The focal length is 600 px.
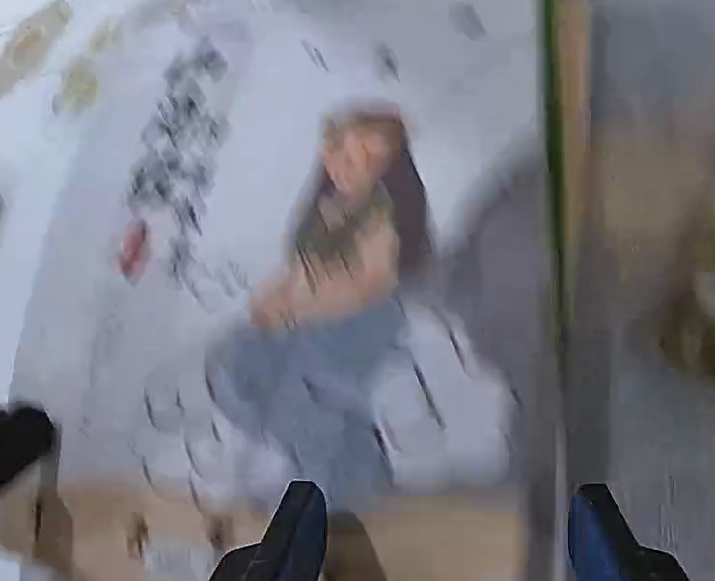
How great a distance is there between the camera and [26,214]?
254 mm

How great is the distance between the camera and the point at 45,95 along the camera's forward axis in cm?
28.7

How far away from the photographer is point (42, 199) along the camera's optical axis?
0.25 metres

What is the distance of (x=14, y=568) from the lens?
7.60 inches

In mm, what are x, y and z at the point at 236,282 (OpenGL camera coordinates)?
(-34, 3, -164)

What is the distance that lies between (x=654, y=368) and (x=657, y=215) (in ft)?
0.14

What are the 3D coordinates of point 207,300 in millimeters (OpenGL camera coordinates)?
(-42, -2, -166)

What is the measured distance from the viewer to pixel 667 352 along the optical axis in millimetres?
131

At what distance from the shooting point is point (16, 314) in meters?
0.23

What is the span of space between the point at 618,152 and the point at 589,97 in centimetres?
2.1

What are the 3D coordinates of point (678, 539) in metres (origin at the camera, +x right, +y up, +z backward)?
(0.073, -0.057, -0.115)

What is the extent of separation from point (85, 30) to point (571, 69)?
0.27 meters

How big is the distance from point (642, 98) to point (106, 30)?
26.8cm

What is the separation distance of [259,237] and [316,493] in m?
0.08

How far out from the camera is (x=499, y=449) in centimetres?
12.2

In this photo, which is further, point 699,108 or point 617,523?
point 699,108

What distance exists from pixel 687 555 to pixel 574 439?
1.57 inches

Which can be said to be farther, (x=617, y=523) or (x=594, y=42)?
(x=594, y=42)

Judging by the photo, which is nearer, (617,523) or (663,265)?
(617,523)

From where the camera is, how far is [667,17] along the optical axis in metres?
0.16

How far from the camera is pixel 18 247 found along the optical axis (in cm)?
24.8
